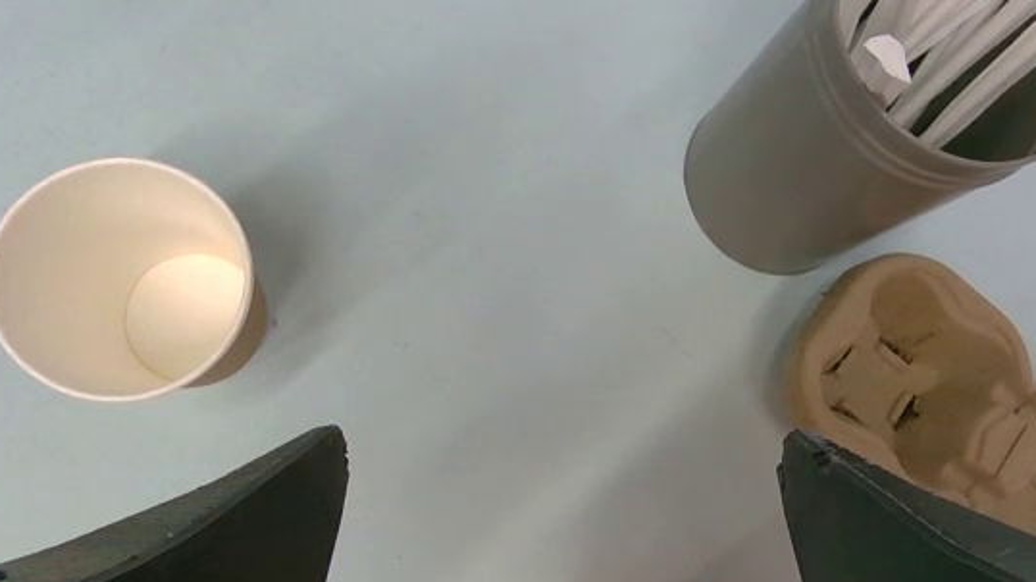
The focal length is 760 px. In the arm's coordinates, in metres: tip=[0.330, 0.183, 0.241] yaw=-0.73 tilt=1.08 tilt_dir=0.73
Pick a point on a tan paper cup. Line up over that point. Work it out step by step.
Tan paper cup: pixel (120, 272)
Where the gripper would land: (482, 477)
Error right in the image ≈ -0.161 m
Error up in the image ≈ 0.089 m
Image right, in the arm's axes = (cos(yaw), sin(yaw)) = (cos(-0.73), sin(-0.73)) = (0.745, -0.667)
Image up, in the arm's axes = (-sin(yaw), cos(yaw)) = (0.667, 0.745)
Move = error right × image right + error up × image up = -0.161 × (0.745, -0.667) + 0.089 × (0.667, 0.745) = (-0.061, 0.174) m
Goal = tip + move = (0.330, 0.183) + (-0.061, 0.174) = (0.269, 0.357) m
Distance to move = √((-0.061)² + 0.174²) = 0.184 m
Lined up already (within 0.02 m)? 0.184 ≥ 0.02, so no
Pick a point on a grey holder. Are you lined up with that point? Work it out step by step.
Grey holder: pixel (800, 166)
Where the gripper would land: (482, 477)
Error right in the image ≈ 0.119 m
Error up in the image ≈ 0.122 m
Image right, in the arm's axes = (cos(yaw), sin(yaw)) = (cos(-0.73), sin(-0.73)) = (0.745, -0.667)
Image up, in the arm's axes = (-sin(yaw), cos(yaw)) = (0.667, 0.745)
Move = error right × image right + error up × image up = 0.119 × (0.745, -0.667) + 0.122 × (0.667, 0.745) = (0.170, 0.012) m
Goal = tip + move = (0.330, 0.183) + (0.170, 0.012) = (0.500, 0.195) m
Distance to move = √(0.170² + 0.012²) = 0.170 m
Lined up (within 0.02 m)? 0.170 ≥ 0.02, so no
